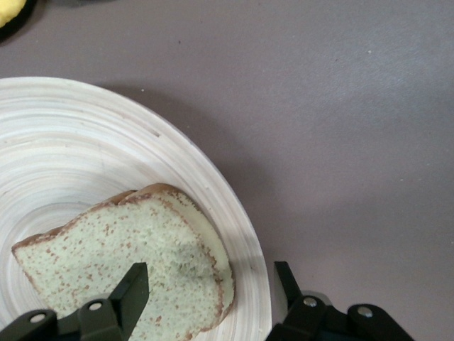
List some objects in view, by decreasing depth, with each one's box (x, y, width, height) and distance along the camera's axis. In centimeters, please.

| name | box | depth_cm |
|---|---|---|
| white wooden plate | [0, 77, 271, 264] | 18.6 |
| bread slice | [12, 184, 222, 157] | 16.8 |

